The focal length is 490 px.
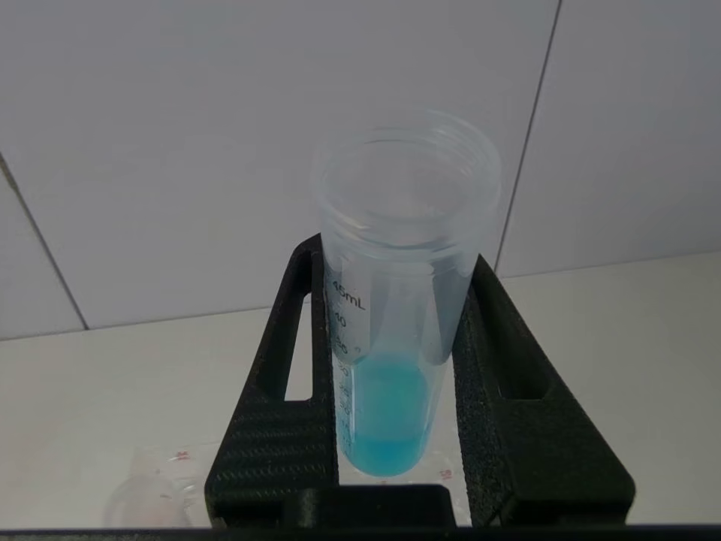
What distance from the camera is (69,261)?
1.282ft

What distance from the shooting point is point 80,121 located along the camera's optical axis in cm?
32.2

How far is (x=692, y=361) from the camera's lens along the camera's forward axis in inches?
16.97

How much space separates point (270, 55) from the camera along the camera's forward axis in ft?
1.046

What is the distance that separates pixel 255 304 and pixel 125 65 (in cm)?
23.3

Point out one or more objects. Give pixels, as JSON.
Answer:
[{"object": "clear rack", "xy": [171, 470]}]

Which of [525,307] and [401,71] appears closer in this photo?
[401,71]

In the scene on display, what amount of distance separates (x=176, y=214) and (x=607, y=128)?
363mm

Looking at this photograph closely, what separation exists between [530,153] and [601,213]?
11.7 centimetres

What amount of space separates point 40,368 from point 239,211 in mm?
225

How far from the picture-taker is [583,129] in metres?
0.404

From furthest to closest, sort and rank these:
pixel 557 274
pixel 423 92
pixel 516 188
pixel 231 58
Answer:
pixel 557 274 → pixel 516 188 → pixel 423 92 → pixel 231 58

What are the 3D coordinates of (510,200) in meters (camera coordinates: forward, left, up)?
(0.440, -0.135, 0.063)

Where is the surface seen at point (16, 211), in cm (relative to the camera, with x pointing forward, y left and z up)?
(35.4, 25.9, 4.4)

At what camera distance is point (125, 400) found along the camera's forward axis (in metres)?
0.391

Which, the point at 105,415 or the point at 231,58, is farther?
the point at 105,415

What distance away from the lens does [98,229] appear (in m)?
0.377

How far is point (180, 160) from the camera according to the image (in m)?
0.354
